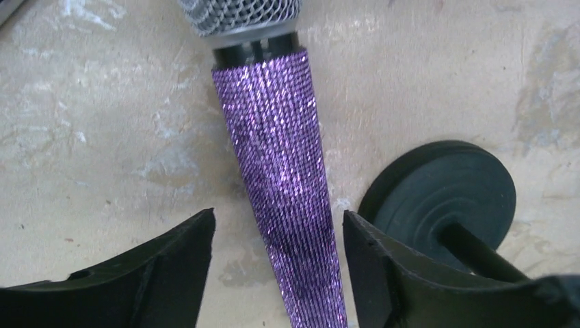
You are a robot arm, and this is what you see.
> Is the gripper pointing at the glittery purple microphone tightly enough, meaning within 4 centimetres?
no
